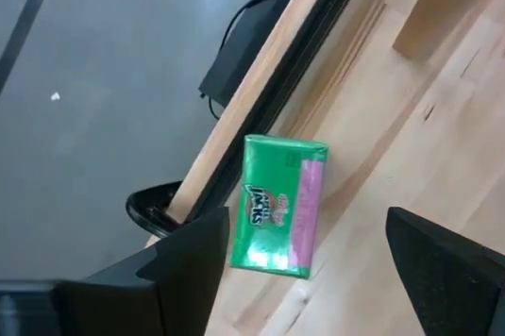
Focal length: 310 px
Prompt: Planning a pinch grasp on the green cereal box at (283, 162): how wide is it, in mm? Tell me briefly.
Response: The green cereal box at (283, 162) has a width of 40 mm.

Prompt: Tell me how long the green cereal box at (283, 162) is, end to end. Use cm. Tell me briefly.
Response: End to end, the green cereal box at (283, 162) spans about 6.8 cm.

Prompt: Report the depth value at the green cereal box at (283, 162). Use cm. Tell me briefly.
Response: The green cereal box at (283, 162) is at a depth of 15.2 cm.

